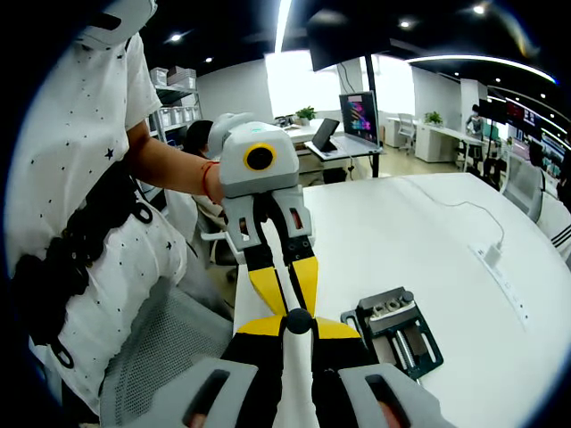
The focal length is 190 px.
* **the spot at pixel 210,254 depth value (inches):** 40
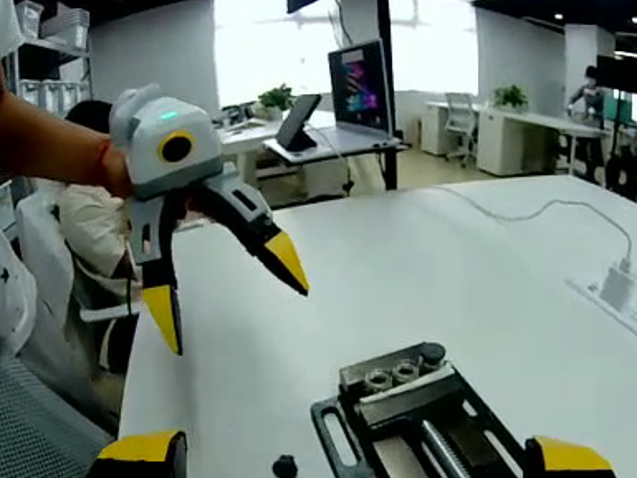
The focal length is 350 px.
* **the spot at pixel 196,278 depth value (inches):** 19
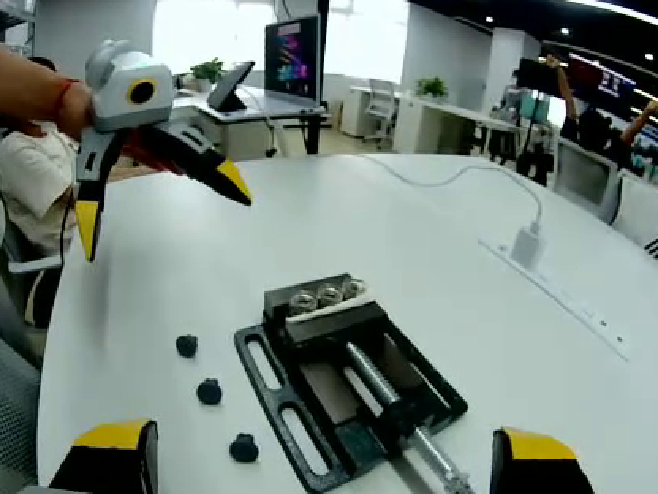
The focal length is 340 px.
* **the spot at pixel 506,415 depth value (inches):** 9
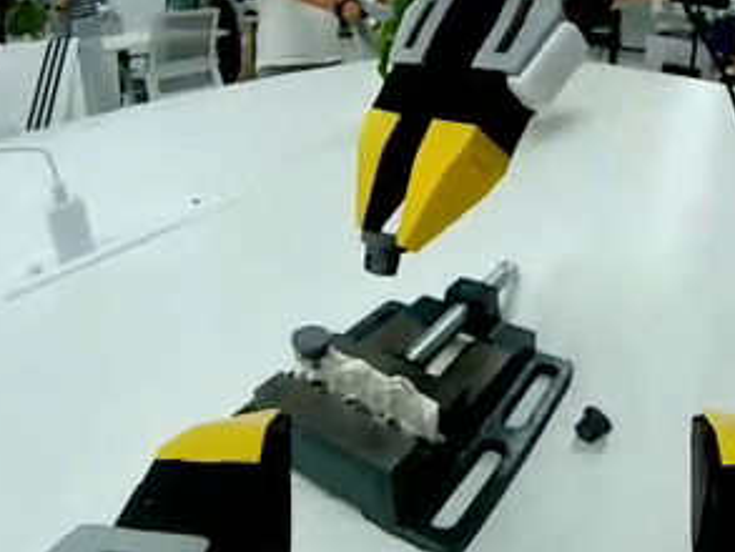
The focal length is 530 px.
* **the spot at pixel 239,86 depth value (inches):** 47
